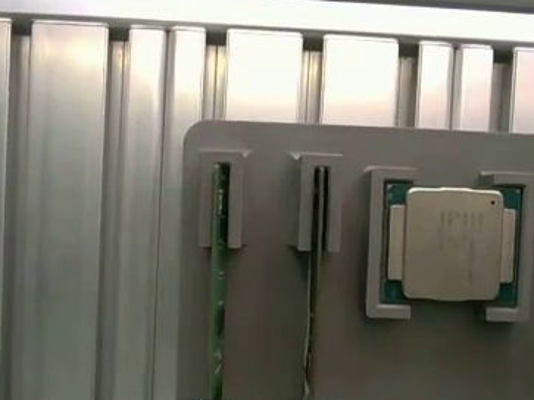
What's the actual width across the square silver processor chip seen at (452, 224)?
Approximately 37 mm.
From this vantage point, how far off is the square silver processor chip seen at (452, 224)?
Approximately 221 mm.
